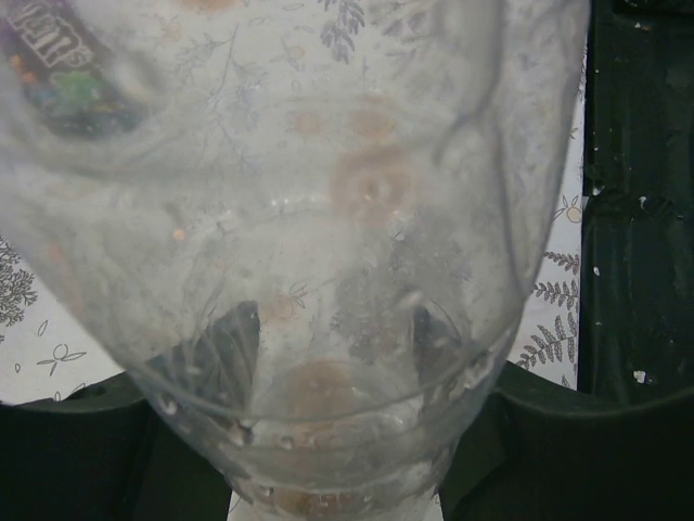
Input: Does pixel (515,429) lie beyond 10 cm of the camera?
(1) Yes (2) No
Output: 2
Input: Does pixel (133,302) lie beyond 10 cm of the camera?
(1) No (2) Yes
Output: 2
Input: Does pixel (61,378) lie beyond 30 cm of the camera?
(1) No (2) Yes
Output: 1
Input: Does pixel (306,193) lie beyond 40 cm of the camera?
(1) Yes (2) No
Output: 2
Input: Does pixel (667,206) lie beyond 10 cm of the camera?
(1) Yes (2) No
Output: 1
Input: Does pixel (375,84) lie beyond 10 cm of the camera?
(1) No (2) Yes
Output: 2
